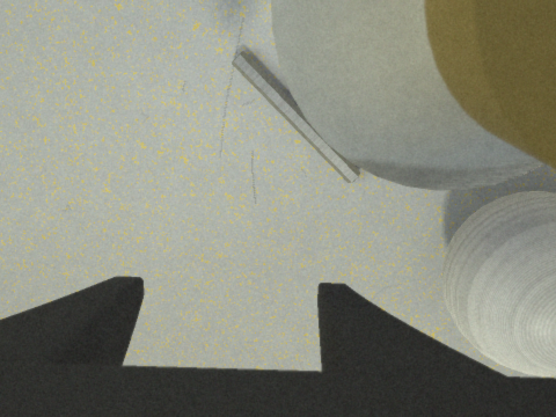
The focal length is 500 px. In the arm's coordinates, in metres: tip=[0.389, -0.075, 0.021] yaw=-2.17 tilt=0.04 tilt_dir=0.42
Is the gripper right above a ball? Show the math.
Ball: at (544, 284)
Spot straight below the gripper: (261, 177)
Gap right in the picture: about 0.092 m
Gap up in the picture: about -0.012 m
Picture right, in the arm's axes = (cos(yaw), sin(yaw)) = (cos(-2.17), sin(-2.17)) = (-0.564, -0.826)
Picture up, in the arm's axes = (-sin(yaw), cos(yaw)) = (0.826, -0.564)
Move = gap right * picture right + gap up * picture up = 0.092 * (-0.564, -0.826) + (-0.012) * (0.826, -0.564) = (-0.062, -0.069) m
Target = tip + move = (0.389, -0.075) + (-0.062, -0.069) = (0.327, -0.144) m
Distance to move = sqrt((-0.062)^2 + (-0.069)^2) = 0.093 m
Lined up (within 0.02 m)? 0.093 >= 0.02, so no
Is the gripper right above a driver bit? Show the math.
Driver bit: at (293, 115)
Spot straight below the gripper: (261, 177)
Gap right in the picture: about 0.012 m
Gap up in the picture: about 0.027 m
Picture right, in the arm's axes = (cos(yaw), sin(yaw)) = (cos(-2.17), sin(-2.17)) = (-0.564, -0.826)
Picture up, in the arm's axes = (-sin(yaw), cos(yaw)) = (0.826, -0.564)
Move = gap right * picture right + gap up * picture up = 0.012 * (-0.564, -0.826) + 0.027 * (0.826, -0.564) = (0.016, -0.025) m
Target = tip + move = (0.389, -0.075) + (0.016, -0.025) = (0.405, -0.100) m
Distance to move = sqrt(0.016^2 + (-0.025)^2) = 0.030 m
Lined up (within 0.02 m)? 0.030 >= 0.02, so no
